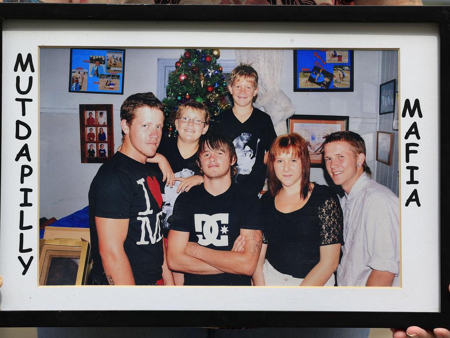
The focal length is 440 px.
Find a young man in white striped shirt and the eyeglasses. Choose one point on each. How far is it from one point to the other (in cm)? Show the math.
Young man in white striped shirt: at (364, 216), depth ≈ 202.8 cm
Eyeglasses: at (192, 119), depth ≈ 202.1 cm
Difference across the image ≈ 91.5 cm
Depth difference = 202.8 - 202.1 = 0.7 cm
Total distance = sqrt(difference across the image^2 + depth difference^2) = sqrt(91.5^2 + 0.7^2) = 91.5 cm
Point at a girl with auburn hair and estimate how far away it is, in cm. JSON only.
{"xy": [297, 221], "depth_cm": 203.5}
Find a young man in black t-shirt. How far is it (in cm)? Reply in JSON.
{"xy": [129, 202], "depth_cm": 202.3}
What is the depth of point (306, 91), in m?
2.018
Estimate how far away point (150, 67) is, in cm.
201.9
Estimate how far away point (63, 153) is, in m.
2.034
